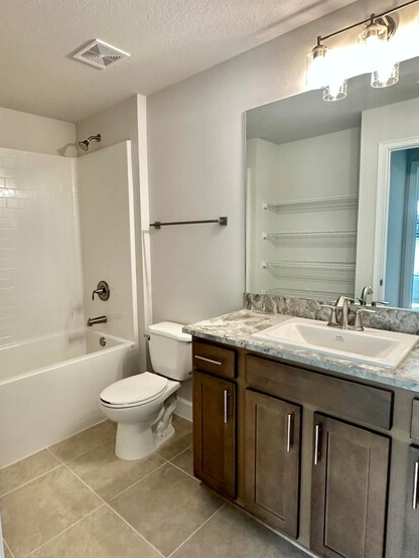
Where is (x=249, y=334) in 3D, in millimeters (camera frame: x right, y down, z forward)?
(165, 249, 1576)

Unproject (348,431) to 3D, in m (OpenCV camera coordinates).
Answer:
(0.47, 0.53, 1.27)

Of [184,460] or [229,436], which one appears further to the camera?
[184,460]

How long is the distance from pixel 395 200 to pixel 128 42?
152 centimetres

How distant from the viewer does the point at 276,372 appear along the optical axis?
4.68 ft

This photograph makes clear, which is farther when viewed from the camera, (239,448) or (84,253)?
(84,253)

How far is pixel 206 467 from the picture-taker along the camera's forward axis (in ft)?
5.61

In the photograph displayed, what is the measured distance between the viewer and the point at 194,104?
7.26 feet

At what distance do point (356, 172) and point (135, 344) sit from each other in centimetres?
188

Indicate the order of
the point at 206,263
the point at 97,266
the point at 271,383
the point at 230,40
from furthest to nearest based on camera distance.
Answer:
the point at 97,266
the point at 206,263
the point at 230,40
the point at 271,383

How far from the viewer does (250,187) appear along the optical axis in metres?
2.03

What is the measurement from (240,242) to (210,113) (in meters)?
0.83

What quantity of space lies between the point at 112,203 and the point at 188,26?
1.38 metres

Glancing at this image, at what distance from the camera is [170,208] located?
2.44 meters

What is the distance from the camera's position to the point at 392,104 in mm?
1595

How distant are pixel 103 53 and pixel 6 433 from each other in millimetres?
2259

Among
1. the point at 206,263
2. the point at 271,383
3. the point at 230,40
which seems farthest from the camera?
the point at 206,263

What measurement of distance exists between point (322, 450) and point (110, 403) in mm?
1136

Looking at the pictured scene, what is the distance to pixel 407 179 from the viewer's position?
1.59 metres

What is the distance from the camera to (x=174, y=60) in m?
1.99

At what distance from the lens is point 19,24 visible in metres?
1.52

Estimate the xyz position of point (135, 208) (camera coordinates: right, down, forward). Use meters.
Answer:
(-0.58, -0.53, 2.58)

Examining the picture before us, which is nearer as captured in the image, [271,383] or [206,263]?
[271,383]
